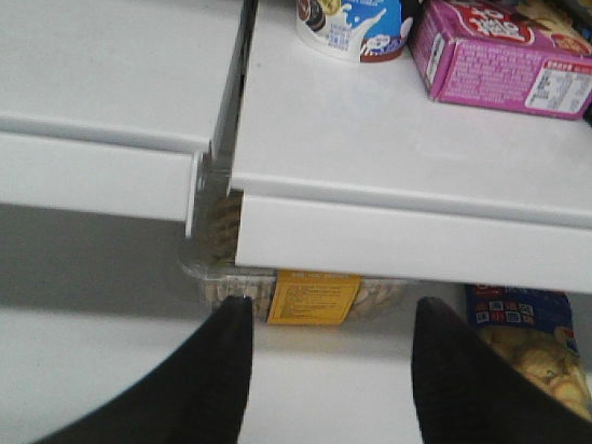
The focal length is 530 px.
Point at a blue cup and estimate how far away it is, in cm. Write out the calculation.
Location: (354, 5)
Opposite edges: (297, 11), (416, 11)
Size in pixels = 416 - 297 = 119 px
Actual size: about 6.8 cm
Distance = focal length * actual size / size in pixels = 530 * 6.8 / 119 = 30.3 cm
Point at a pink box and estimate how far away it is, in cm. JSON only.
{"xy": [499, 42], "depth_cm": 26.5}
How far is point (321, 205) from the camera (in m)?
0.200
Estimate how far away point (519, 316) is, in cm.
53.9
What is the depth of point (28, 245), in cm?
53.8
